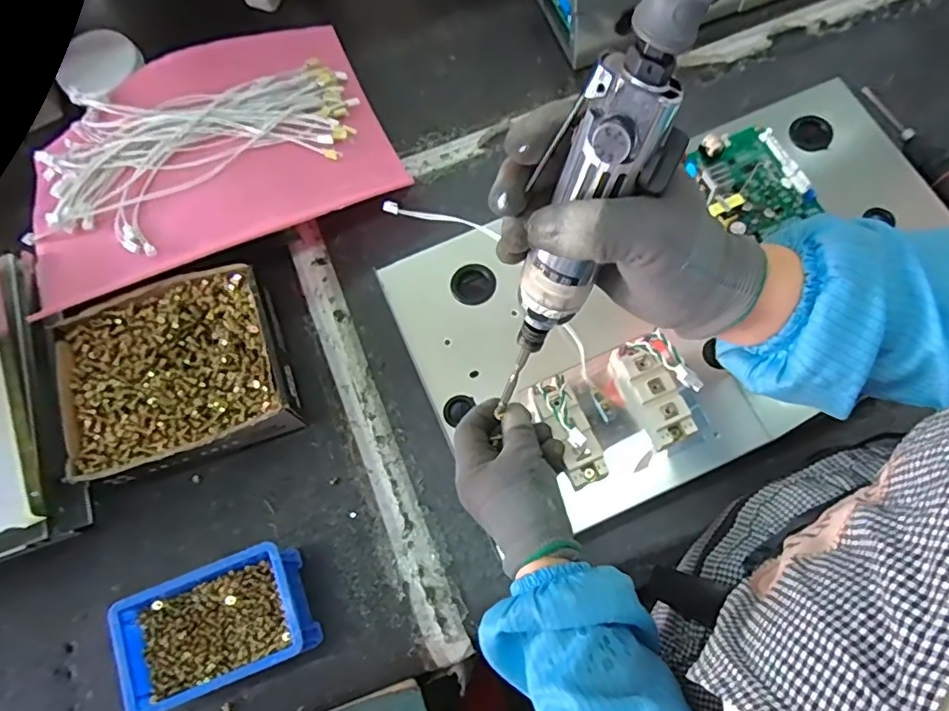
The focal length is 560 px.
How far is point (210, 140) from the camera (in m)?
0.588
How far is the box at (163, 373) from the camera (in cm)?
55.2
